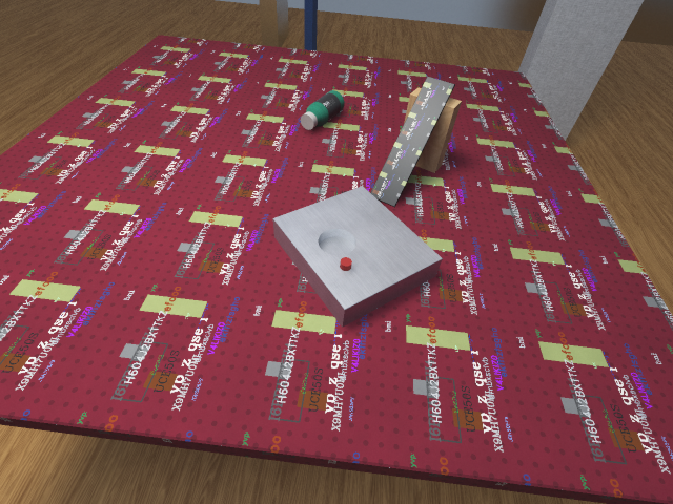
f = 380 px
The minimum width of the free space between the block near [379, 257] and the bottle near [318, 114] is 21.6 cm.
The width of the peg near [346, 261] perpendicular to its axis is 1.4 cm.
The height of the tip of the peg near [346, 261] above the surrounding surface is 0.9 cm.
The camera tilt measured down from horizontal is 47°.
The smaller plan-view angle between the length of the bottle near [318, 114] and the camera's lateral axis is 61°.
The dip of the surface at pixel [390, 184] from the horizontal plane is 43°.
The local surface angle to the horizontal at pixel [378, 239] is 0°.
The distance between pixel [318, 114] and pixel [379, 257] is 37.4 cm.
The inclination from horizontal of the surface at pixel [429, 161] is 90°.
